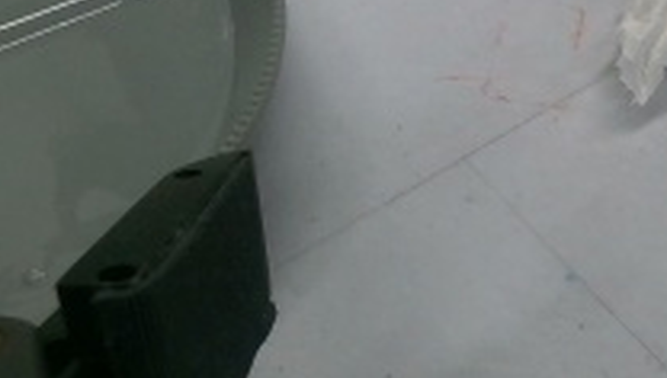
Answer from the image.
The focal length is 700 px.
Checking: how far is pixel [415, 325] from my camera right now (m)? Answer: 0.154 m
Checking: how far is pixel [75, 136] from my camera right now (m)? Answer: 0.198 m
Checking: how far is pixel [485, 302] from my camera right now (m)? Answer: 0.155 m
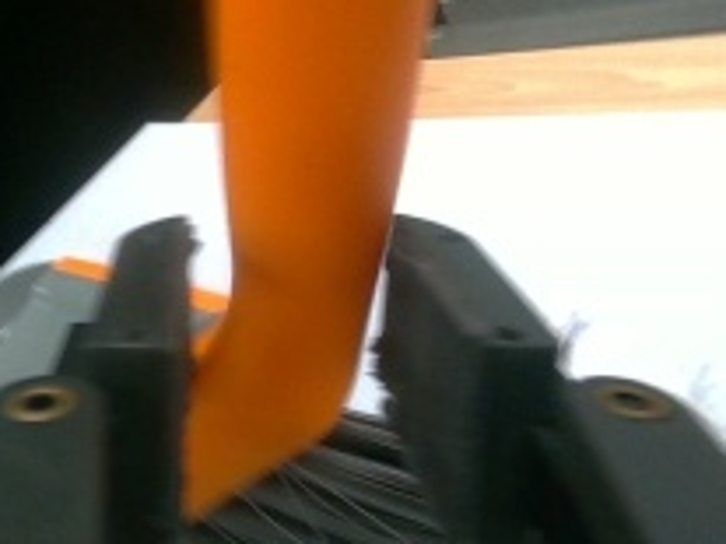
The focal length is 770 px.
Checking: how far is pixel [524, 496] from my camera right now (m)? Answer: 0.081 m
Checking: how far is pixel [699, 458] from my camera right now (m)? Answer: 0.069 m
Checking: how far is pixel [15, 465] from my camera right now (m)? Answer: 0.059 m
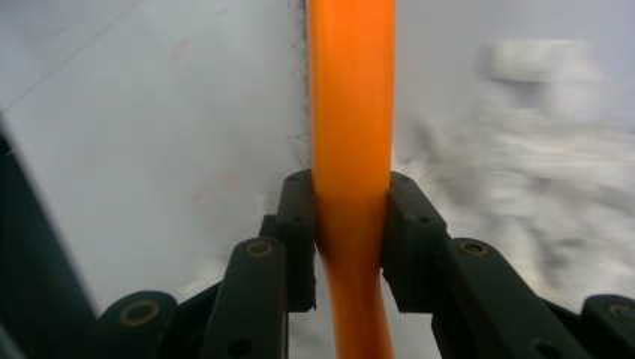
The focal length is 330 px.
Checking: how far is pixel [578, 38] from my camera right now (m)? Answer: 0.144 m
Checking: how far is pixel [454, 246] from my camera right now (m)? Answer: 0.072 m
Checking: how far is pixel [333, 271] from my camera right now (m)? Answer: 0.095 m
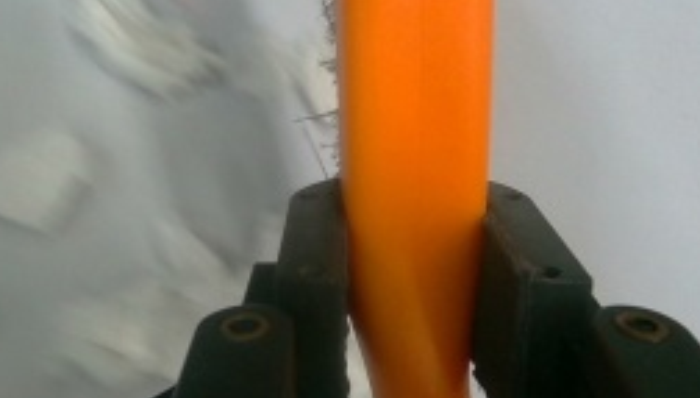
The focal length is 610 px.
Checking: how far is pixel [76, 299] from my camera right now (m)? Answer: 0.202 m
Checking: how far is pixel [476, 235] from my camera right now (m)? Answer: 0.091 m
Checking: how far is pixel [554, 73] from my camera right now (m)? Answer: 0.249 m
